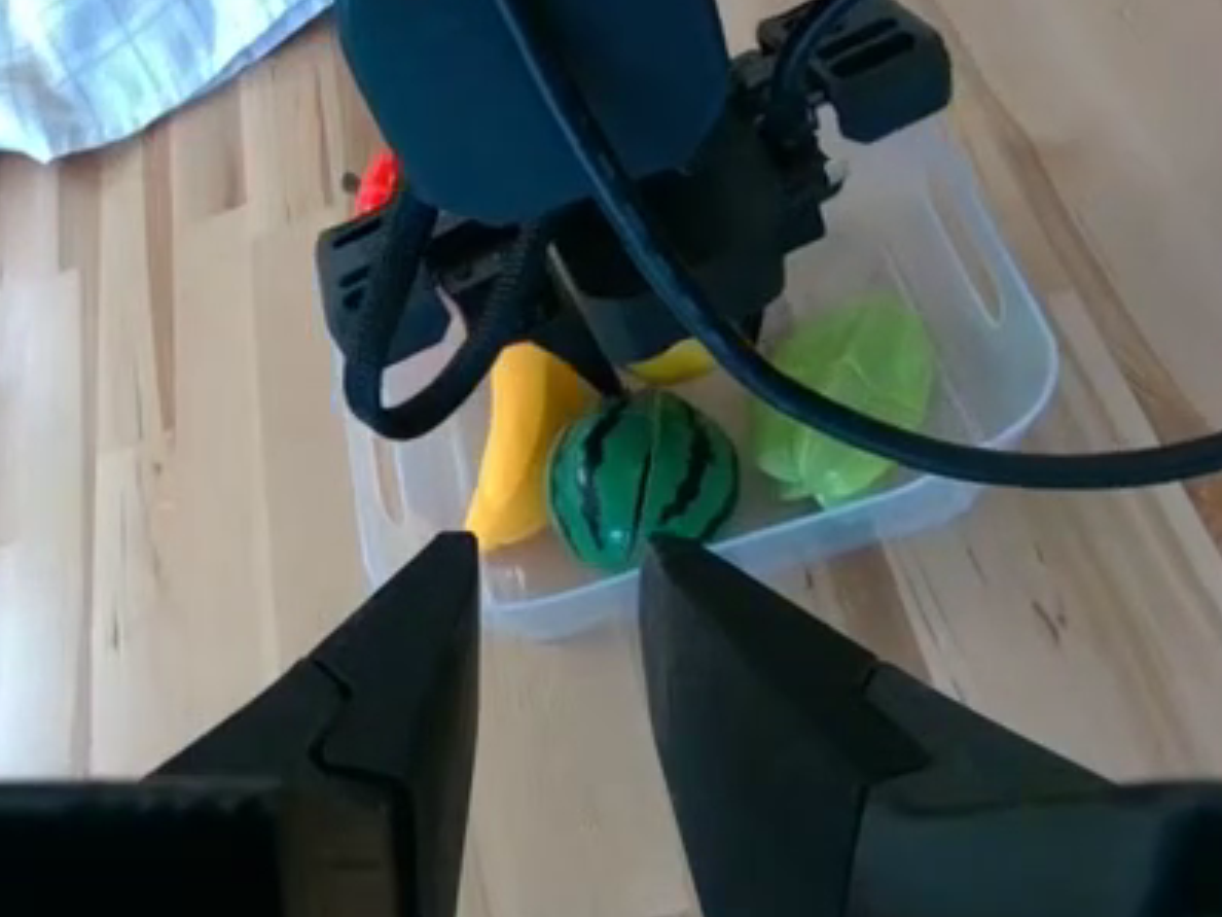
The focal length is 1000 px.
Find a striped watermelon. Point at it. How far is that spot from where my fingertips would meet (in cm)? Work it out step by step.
Where the fingertips would meet: at (579, 585), depth: about 11.0 cm
Striped watermelon: at (646, 461), depth: about 31.3 cm
Forward = object depth - fingertip depth = 31.3 - 11.0 = 20.3 cm
Right of the fingertips: about 4.0 cm
Down from the fingertips: about -0.3 cm
Total distance = sqrt(forward^2 + right^2 + down^2) = sqrt(20.3^2 + 4.0^2 + (-0.3)^2) = 20.7 cm
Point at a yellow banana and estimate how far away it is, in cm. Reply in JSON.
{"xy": [544, 396], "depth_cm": 32.9}
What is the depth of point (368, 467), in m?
0.40
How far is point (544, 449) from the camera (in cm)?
33.3
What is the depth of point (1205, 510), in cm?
29.6
